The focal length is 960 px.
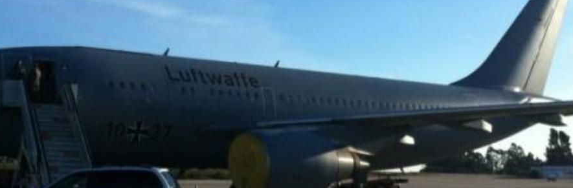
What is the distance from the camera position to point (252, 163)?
941 inches

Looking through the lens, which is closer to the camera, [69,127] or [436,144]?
[69,127]

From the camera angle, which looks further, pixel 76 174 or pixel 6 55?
pixel 6 55

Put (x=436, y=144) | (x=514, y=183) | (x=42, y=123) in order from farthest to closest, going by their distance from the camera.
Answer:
1. (x=514, y=183)
2. (x=436, y=144)
3. (x=42, y=123)

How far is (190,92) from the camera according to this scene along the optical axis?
2630 centimetres

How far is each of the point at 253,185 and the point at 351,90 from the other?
8.66m

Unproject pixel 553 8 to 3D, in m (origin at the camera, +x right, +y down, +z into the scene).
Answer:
(11.16, -3.58, 40.39)

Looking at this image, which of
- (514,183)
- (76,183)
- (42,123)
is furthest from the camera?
(514,183)

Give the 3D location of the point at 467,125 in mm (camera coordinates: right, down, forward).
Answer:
(5249, 901, 27873)

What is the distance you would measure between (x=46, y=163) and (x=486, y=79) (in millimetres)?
21521

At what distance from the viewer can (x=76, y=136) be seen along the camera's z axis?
2323 centimetres

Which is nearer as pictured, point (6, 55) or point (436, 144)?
point (6, 55)

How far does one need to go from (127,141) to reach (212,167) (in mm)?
4007

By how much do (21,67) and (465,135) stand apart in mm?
16219

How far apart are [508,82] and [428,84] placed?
4.91m

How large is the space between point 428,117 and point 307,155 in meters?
4.03

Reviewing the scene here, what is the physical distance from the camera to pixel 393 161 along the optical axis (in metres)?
30.3

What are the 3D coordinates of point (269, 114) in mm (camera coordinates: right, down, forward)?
(-497, 610, 28169)

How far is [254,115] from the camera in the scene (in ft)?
91.0

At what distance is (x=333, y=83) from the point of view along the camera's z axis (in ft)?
103

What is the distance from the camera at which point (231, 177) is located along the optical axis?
24.8 m

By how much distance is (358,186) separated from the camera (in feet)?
94.6

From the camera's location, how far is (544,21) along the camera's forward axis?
4006cm
